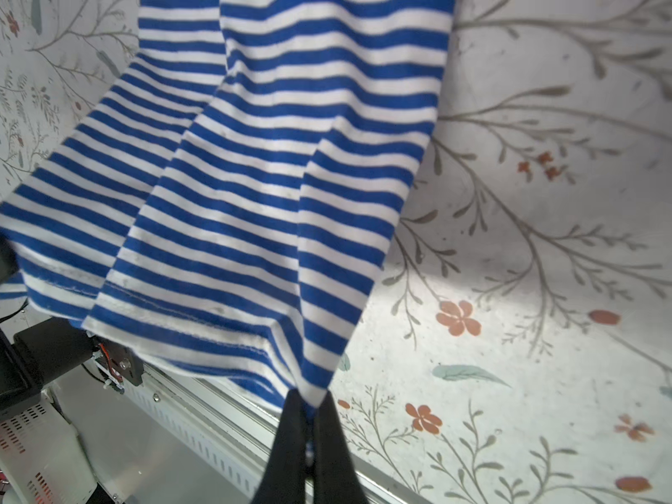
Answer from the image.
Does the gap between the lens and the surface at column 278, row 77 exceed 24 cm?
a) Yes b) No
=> b)
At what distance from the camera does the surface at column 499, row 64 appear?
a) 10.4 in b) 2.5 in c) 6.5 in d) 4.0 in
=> d)
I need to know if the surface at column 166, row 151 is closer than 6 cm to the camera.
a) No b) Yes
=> a)
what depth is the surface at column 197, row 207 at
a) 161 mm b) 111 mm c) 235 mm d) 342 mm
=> b)
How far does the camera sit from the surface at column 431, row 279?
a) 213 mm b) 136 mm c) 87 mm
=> b)
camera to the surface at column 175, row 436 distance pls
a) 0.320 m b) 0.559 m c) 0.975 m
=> a)
